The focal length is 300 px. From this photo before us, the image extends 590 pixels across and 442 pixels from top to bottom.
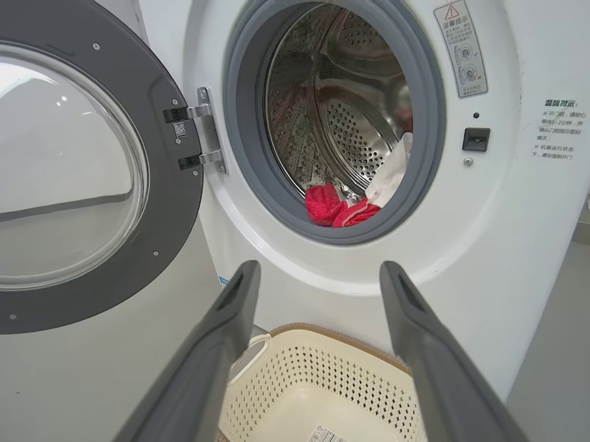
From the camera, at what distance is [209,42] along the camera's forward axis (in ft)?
1.514

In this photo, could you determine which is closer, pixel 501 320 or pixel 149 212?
pixel 501 320

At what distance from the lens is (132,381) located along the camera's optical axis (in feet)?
2.117

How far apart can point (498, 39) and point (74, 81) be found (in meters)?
0.478

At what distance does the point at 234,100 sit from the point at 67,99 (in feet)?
0.702

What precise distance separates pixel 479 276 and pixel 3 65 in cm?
59.0

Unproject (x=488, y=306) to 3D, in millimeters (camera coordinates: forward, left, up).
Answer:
(327, -223, -98)

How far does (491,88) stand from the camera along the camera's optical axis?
0.881 ft

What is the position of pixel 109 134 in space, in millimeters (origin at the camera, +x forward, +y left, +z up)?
(431, 255, 119)

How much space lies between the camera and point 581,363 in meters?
0.532

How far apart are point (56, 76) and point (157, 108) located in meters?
0.121

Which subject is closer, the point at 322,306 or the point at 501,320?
the point at 501,320

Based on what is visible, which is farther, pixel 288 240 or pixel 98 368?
pixel 98 368

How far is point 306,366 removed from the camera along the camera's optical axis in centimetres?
56.0

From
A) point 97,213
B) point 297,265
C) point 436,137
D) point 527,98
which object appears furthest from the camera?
point 297,265

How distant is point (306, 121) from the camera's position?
31.31 inches

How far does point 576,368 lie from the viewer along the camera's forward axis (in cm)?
52.4

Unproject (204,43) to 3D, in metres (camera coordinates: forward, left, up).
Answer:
(0.468, 0.133, 0.262)

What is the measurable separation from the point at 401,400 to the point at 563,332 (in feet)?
1.503

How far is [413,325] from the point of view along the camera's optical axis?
0.245 feet

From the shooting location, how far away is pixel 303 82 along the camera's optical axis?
2.454ft

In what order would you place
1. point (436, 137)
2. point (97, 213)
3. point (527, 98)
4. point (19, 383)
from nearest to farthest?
point (527, 98)
point (436, 137)
point (97, 213)
point (19, 383)

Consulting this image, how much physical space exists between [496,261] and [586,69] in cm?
18.1
